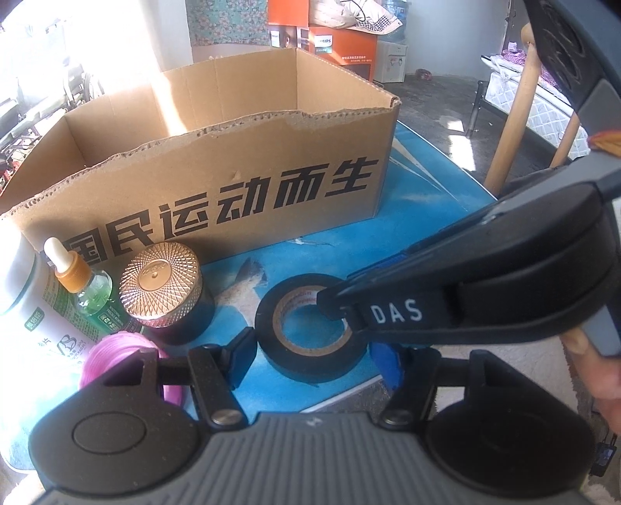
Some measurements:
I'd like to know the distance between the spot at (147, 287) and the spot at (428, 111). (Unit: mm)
I get 2029 mm.

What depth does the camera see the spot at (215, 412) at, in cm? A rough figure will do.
It's 6 cm away.

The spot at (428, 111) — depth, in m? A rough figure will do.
Somewhere near 1.65 m.

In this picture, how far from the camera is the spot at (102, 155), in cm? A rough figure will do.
Looks like 29 cm.

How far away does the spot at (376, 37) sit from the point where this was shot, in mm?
Roughly 1176 mm.

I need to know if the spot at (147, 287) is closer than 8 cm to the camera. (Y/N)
N

